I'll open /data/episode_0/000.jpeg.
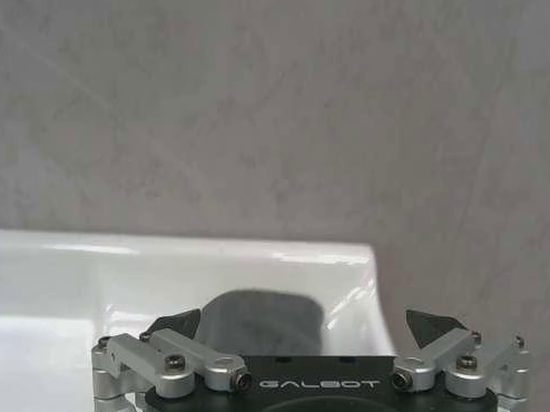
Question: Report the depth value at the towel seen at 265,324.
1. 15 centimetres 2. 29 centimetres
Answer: 2

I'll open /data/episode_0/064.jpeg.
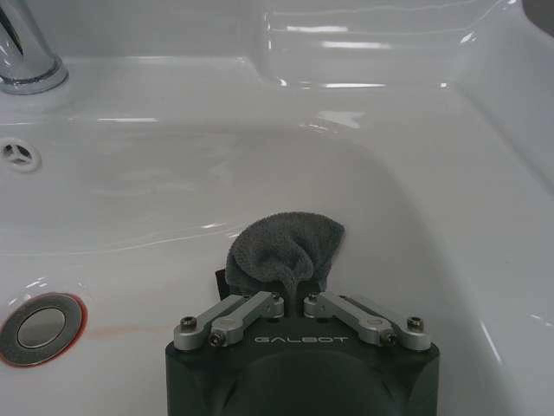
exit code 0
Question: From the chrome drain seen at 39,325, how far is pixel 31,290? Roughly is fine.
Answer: 3 centimetres

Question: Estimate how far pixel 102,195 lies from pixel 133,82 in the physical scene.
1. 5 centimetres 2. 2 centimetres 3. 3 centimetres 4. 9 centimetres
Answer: 4

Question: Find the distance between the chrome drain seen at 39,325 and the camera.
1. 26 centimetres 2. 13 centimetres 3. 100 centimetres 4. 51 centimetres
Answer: 1

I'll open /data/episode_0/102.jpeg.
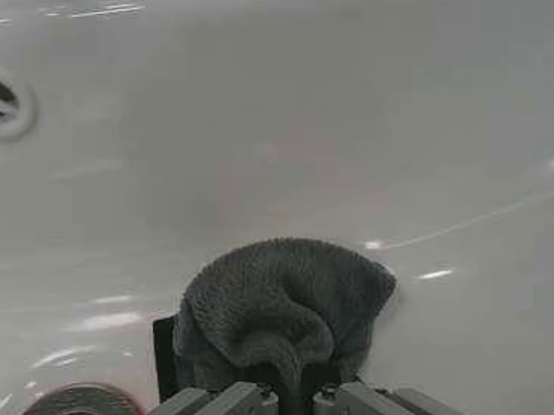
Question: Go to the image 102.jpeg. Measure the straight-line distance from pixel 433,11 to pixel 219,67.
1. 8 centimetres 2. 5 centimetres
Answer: 1

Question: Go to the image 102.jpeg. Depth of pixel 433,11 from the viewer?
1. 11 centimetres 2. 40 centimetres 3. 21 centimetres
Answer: 3

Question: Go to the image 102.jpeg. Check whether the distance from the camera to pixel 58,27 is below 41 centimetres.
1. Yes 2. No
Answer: 1

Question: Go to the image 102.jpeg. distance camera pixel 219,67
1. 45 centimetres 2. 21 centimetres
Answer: 2

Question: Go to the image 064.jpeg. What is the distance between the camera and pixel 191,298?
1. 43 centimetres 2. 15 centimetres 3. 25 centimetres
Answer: 3

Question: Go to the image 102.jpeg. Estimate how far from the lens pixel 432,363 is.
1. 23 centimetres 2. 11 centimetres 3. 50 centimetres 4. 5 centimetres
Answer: 1

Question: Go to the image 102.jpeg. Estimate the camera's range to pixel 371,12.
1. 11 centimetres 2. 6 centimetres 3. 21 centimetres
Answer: 3

